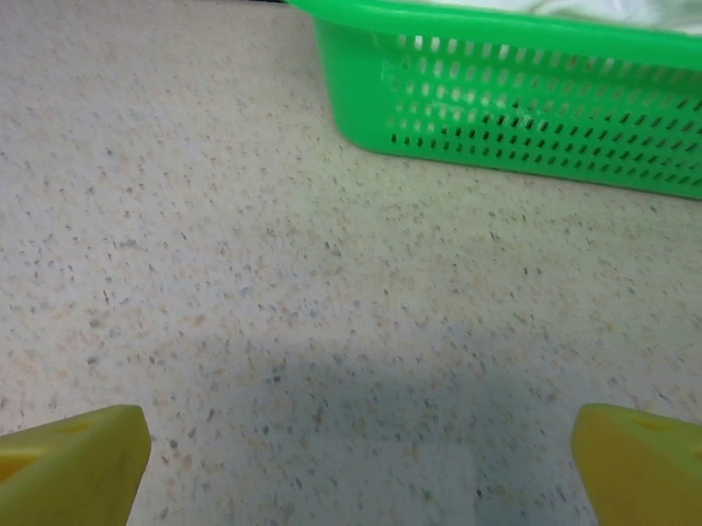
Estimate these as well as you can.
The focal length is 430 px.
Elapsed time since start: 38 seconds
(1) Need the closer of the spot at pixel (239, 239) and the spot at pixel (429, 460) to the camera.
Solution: spot at pixel (429, 460)
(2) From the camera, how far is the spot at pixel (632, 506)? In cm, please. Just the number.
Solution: 7.5
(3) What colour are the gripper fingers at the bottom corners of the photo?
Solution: Yellow
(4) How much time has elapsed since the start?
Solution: 38 seconds have elapsed since the start.
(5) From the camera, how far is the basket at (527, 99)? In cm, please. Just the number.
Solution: 19.9
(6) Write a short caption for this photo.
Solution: A plastic basket sits on a speckled surface, with two gripper fingers showing at the lower corners.
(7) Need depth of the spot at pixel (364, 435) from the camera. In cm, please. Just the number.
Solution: 16.0
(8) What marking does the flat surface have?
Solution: It is pale with many small darker and brownish specks scattered over it.
